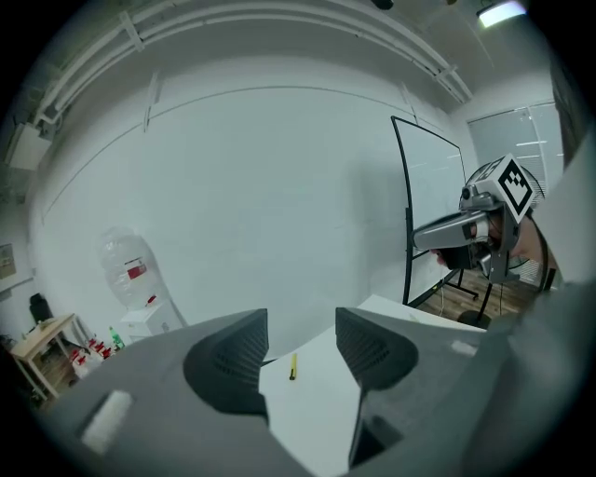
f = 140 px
point 198,166 or point 220,303 nearer to camera
Return JSON.
Answer:
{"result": "point 198,166"}
Quick one: depth of point 346,220 (cm)? Roughly is fine. Return JSON.
Answer:
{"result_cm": 90}
depth of point 413,256
(Unit: cm) Roughly is fine. Return JSON.
Answer:
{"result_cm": 71}
What's the camera's distance to point 170,222 (cm)? Roughly is fine. Return JSON.
Answer:
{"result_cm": 66}
